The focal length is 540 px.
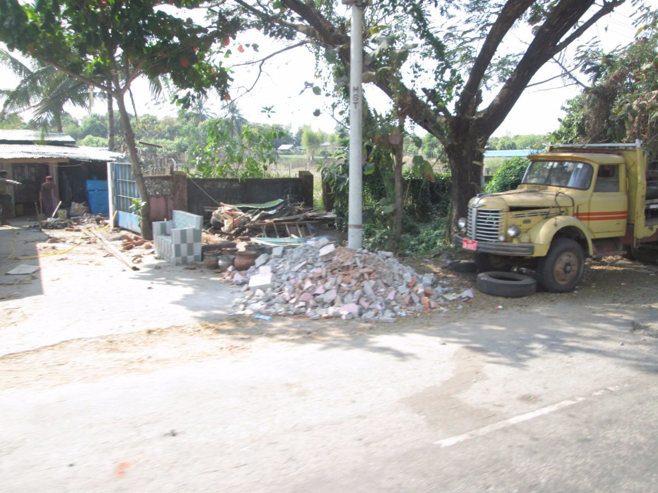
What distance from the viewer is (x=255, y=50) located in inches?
541

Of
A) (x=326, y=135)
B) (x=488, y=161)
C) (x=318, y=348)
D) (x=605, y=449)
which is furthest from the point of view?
(x=326, y=135)

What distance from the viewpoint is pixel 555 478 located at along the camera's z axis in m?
3.61

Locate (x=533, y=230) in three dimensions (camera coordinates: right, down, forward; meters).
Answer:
(3.40, -0.27, 8.98)

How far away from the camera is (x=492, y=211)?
9.11 meters

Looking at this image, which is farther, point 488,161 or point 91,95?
point 488,161

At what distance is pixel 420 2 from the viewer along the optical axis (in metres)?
12.3

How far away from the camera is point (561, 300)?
8.76 m

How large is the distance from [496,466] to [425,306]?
4662mm

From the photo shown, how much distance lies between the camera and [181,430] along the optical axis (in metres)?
4.27

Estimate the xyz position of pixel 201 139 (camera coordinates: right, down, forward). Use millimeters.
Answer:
(-14789, -12435, 62157)

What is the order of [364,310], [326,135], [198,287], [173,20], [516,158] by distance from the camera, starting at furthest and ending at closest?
1. [326,135]
2. [516,158]
3. [173,20]
4. [198,287]
5. [364,310]

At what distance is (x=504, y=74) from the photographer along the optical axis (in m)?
14.1

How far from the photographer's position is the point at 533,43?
11.1 m

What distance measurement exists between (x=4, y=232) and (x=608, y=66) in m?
17.7

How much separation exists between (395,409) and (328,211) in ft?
45.2

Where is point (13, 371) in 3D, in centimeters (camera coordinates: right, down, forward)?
(-333, 132, 566)

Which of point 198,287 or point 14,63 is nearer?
point 198,287

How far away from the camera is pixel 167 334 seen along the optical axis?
277 inches

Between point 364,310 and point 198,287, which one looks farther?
point 198,287

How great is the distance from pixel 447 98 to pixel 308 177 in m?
7.39

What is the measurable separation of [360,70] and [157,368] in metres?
6.08

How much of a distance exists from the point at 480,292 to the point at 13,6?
11.1 meters
